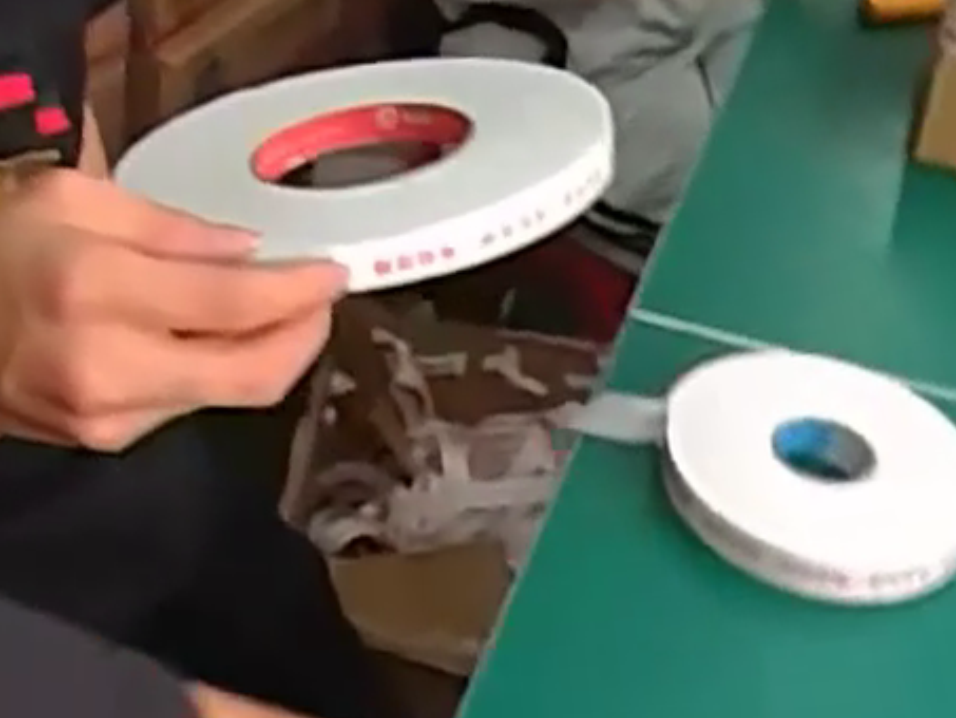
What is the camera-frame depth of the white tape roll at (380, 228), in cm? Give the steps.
Edge pixels: (131, 190), (606, 98)
Physical size across the line of sight ≈ 16.7 cm
Size in the image = sqrt((606 - 131)^2 + (190 - 98)^2) = 484 px
Focal length ≈ 1520 px
Depth = focal length * physical size / size in the image = 1520 * 16.7 / 484 = 52.4 cm
